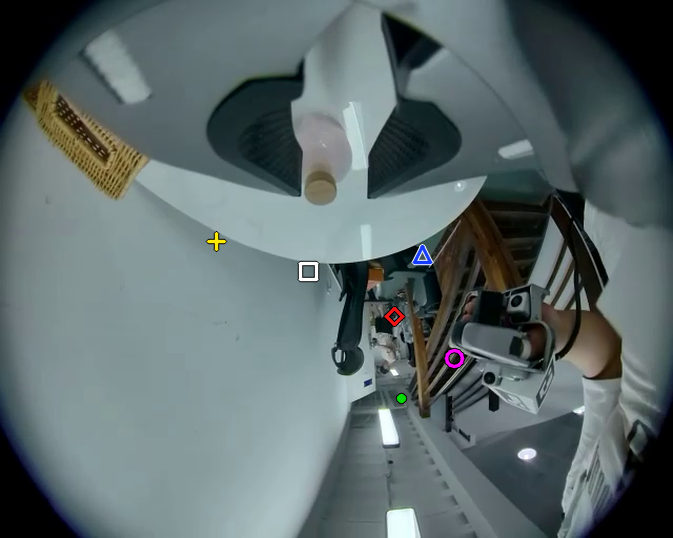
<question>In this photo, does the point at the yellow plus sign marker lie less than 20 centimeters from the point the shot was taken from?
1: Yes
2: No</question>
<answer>2</answer>
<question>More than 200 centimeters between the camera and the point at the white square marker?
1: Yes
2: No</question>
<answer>2</answer>
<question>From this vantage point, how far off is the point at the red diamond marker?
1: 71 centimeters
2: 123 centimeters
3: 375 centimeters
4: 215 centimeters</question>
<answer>3</answer>
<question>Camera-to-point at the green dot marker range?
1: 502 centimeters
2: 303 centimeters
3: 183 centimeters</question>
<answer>2</answer>
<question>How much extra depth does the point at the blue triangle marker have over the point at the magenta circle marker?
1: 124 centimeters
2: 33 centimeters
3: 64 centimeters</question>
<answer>3</answer>
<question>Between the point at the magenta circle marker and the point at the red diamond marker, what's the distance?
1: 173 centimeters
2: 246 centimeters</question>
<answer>2</answer>
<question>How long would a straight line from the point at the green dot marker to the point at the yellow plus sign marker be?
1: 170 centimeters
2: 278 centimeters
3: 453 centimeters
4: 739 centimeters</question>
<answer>3</answer>
